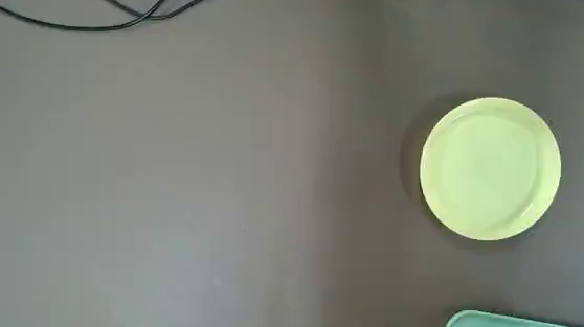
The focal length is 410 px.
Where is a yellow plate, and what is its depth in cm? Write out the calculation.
Position in the image: (490, 167)
Edge pixels: (490, 98), (490, 239)
Size in pixels = 239 - 98 = 141 px
Physical size ≈ 18.4 cm
Depth = focal length · physical size / size in pixels = 410 · 18.4 / 141 = 53.5 cm
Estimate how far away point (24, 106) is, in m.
0.531
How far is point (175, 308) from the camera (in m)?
0.546
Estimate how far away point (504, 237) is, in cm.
53.2
